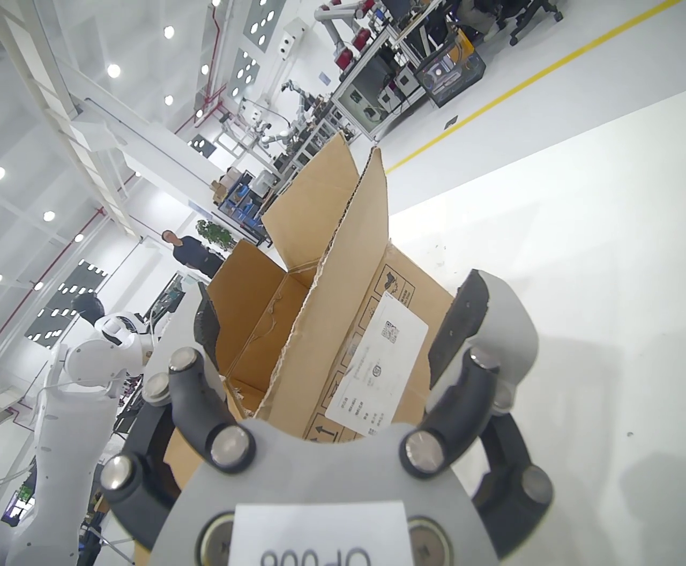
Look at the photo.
Operator: what is distance of pixel (118, 70) to the camera
Tell me briefly.
Robot: Looks like 4.55 m.
Operator: Identify whichever of pixel (598, 207) and pixel (262, 291) lies farther from the camera. Answer in a sentence.
Robot: My answer is pixel (262, 291).
Operator: How far back from the lens is pixel (468, 200)? Tell me briefly.
Robot: 0.45 m, roughly.
Operator: Estimate depth: pixel (370, 110). Answer in a sentence.
Robot: Its depth is about 3.26 m.
Operator: How much further away from here is pixel (174, 53) than pixel (72, 139)? Answer in a sentence.
Robot: Pixel (174, 53) is 1.07 m farther back.
